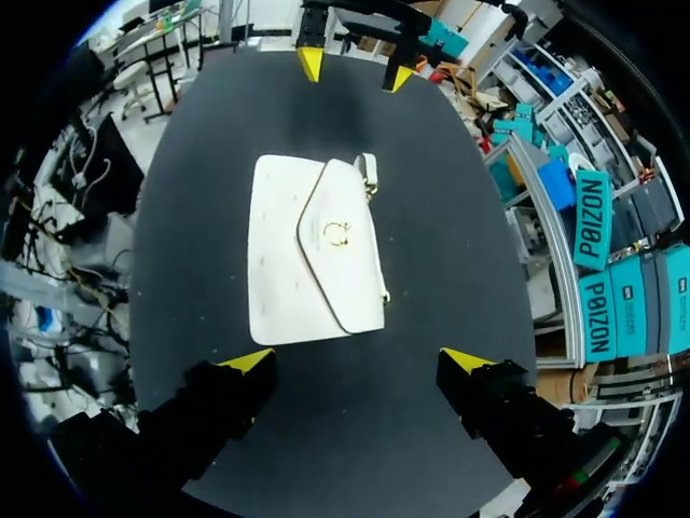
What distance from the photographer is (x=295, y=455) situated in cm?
19.9

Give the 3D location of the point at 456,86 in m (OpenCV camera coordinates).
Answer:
(1.345, -2.449, 2.141)

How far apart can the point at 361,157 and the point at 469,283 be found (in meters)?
0.256

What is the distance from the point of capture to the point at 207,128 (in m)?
0.269

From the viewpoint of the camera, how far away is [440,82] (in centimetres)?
211.0

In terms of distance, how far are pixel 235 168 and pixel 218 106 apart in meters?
0.181

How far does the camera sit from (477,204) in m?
0.402

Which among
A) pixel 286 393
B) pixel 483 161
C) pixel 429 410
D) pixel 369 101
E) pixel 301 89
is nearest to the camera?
pixel 286 393

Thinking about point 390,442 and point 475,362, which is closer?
point 475,362

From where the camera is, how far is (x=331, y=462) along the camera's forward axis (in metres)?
0.208

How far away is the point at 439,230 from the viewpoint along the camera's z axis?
1.139ft

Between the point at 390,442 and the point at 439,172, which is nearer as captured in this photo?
the point at 390,442

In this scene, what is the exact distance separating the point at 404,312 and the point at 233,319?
21.2 centimetres

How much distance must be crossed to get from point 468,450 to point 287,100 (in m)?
0.706

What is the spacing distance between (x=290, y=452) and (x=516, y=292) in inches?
18.66

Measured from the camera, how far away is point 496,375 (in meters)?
0.066

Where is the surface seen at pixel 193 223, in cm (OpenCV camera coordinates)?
(-20.9, -5.7, 23.4)

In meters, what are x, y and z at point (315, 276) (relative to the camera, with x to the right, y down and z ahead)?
(-0.039, 0.008, 0.210)

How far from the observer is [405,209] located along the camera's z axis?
33.6 centimetres

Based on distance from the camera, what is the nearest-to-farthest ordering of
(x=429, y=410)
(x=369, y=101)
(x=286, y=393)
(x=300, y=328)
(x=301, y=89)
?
1. (x=300, y=328)
2. (x=286, y=393)
3. (x=429, y=410)
4. (x=301, y=89)
5. (x=369, y=101)

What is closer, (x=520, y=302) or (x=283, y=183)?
(x=283, y=183)

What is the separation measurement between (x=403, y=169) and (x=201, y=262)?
338 millimetres

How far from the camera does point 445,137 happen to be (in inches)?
17.30
